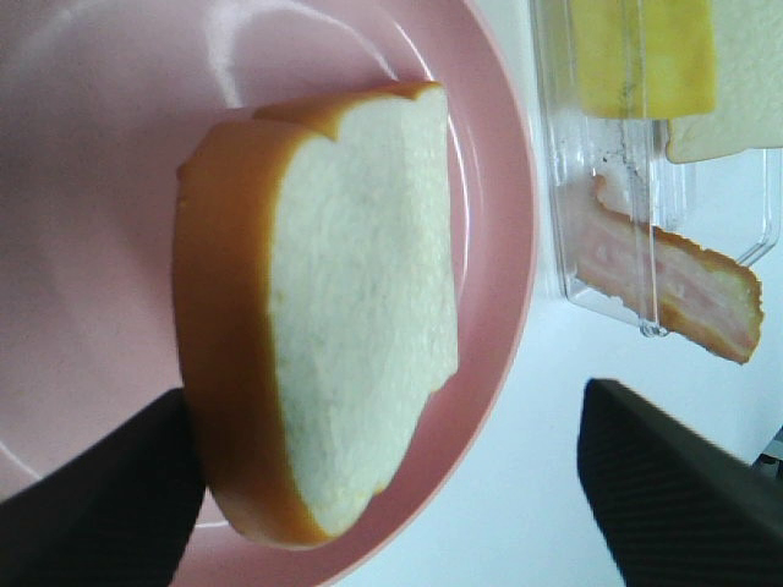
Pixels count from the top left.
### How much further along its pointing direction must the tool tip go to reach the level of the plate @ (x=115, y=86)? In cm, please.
~6.5 centimetres

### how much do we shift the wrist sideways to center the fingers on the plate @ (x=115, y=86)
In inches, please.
left by 2.8 inches

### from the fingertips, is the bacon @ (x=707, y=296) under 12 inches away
yes

